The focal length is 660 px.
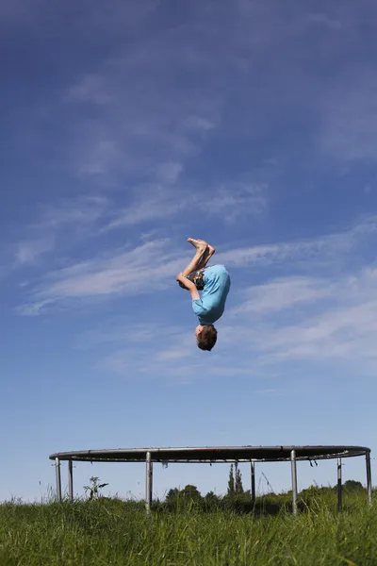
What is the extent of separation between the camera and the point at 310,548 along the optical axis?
184 inches

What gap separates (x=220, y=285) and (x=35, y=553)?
3656 millimetres

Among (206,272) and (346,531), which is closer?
(346,531)

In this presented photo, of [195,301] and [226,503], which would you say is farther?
[226,503]

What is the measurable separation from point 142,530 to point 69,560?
1.17 m

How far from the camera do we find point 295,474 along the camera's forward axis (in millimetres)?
8727

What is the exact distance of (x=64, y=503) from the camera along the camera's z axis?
8.02 meters

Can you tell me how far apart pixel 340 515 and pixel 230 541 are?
57.8 inches

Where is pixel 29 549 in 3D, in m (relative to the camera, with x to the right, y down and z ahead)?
(-1.27, 2.13, 5.25)

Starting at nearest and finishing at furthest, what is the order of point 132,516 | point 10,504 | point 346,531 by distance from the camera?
point 346,531, point 132,516, point 10,504

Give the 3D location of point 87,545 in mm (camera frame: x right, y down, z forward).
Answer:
(-794, 2057, 5145)

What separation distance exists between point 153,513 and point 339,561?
121 inches

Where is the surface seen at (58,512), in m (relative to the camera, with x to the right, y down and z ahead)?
(-1.49, 2.64, 7.55)

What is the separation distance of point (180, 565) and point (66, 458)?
6846mm

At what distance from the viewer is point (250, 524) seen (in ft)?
18.4

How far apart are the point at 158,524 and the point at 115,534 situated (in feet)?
1.27

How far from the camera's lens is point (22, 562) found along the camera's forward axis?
4945 mm

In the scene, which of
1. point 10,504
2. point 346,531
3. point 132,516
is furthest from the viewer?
point 10,504

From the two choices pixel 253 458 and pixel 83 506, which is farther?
pixel 253 458

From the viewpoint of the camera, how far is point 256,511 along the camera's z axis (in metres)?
11.6

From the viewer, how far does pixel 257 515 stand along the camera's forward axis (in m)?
10.3

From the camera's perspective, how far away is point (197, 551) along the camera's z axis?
474 centimetres

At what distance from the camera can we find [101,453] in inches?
375
